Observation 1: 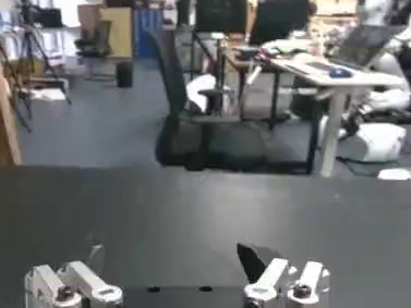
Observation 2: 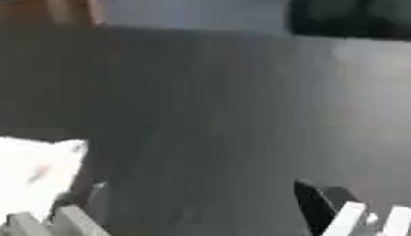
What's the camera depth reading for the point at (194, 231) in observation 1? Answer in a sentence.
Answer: Relative to the camera, the point at (194, 231) in observation 1 sits at a depth of 0.48 m.
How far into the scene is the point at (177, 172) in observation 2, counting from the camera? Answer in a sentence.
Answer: The range from the camera to the point at (177, 172) in observation 2 is 0.42 m.
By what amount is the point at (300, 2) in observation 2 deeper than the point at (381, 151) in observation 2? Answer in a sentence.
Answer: Measured from the camera, the point at (300, 2) in observation 2 sits behind the point at (381, 151) in observation 2 by 1.28 m.
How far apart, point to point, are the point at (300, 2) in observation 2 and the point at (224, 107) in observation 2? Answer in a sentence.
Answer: Between the point at (300, 2) in observation 2 and the point at (224, 107) in observation 2, the distance is 1.30 m.
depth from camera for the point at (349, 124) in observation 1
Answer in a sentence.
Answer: The point at (349, 124) in observation 1 is at a depth of 1.96 m.
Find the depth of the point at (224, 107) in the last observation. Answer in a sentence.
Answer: The point at (224, 107) in the last observation lies at roughly 0.51 m from the camera.
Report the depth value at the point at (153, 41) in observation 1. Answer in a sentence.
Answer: The photo places the point at (153, 41) in observation 1 at a depth of 1.65 m.
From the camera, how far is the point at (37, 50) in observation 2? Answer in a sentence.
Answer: Judging by eye, the point at (37, 50) in observation 2 is 0.65 m from the camera.
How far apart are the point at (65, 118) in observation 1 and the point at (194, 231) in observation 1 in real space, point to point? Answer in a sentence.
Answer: The actual distance between the point at (65, 118) in observation 1 and the point at (194, 231) in observation 1 is close to 3.74 m.
